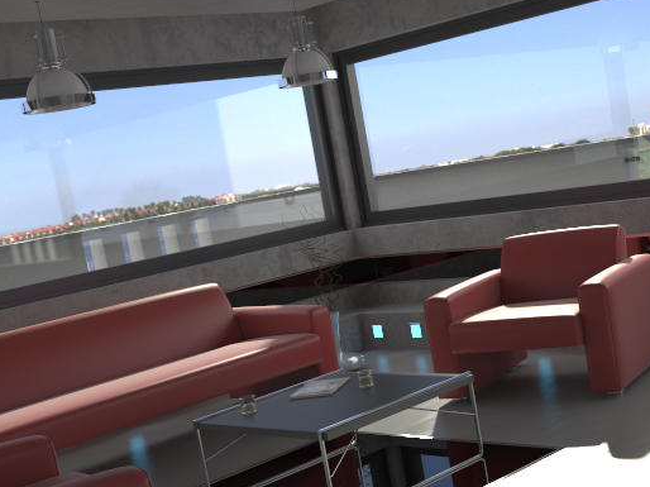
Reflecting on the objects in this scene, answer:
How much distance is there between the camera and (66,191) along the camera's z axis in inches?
318

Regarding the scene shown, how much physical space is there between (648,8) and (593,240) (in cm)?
171

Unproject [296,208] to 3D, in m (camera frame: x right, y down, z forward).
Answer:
(-0.23, -0.29, 9.49)

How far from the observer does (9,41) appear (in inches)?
305

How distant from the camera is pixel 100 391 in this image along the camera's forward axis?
6320 millimetres

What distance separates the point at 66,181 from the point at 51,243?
0.46 metres

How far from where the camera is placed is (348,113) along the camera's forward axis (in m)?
9.68

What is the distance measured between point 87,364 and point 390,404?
2.54m

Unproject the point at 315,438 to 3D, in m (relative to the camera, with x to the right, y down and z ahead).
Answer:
(-0.04, 0.85, 4.86)

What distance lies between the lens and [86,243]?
816 cm

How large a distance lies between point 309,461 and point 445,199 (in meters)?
3.61

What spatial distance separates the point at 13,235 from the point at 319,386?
118 inches

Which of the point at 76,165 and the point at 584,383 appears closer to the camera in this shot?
the point at 584,383

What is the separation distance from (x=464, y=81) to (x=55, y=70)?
367 centimetres

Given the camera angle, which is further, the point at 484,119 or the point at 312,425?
the point at 484,119

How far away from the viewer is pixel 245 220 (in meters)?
9.12

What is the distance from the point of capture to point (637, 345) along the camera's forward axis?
6.39 meters

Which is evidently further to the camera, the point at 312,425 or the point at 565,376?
the point at 565,376

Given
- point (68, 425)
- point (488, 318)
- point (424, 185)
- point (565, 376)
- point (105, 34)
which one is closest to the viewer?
point (68, 425)

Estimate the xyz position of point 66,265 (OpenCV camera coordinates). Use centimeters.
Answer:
(-182, 16, 805)

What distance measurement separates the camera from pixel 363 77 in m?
9.56

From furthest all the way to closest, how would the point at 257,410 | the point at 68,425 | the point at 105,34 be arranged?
1. the point at 105,34
2. the point at 68,425
3. the point at 257,410

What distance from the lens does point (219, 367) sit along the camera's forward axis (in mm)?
6595
